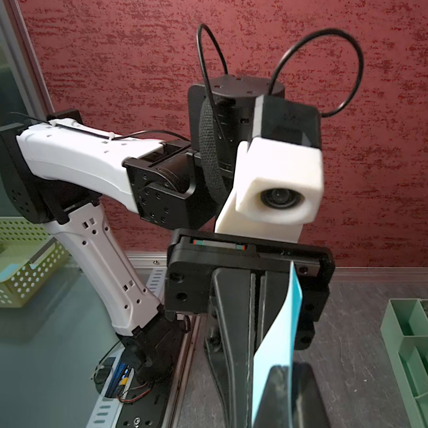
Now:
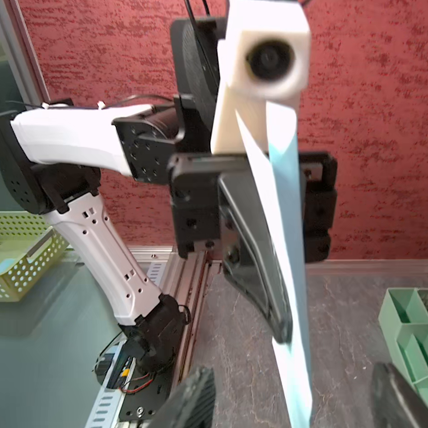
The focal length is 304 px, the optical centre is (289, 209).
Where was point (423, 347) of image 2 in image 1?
[426, 360]
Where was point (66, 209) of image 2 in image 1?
[66, 219]
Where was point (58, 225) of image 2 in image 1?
[58, 234]
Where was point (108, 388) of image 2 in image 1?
[106, 396]
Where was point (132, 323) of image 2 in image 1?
[129, 333]
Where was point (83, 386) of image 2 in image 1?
[82, 394]
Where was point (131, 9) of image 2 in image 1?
[131, 18]
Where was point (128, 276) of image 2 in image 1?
[127, 287]
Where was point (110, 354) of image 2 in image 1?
[110, 359]
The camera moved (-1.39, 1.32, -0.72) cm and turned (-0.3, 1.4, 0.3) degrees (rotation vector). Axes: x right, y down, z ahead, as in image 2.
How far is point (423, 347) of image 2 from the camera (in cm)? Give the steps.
Same point in image 1: (426, 360)
Lens distortion: small, but non-square pixels can throw off triangulation
Estimated depth ≈ 59.5 cm
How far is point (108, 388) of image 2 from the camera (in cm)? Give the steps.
Same point in image 1: (106, 396)
Lens distortion: small, but non-square pixels can throw off triangulation
Estimated depth ≈ 53.5 cm
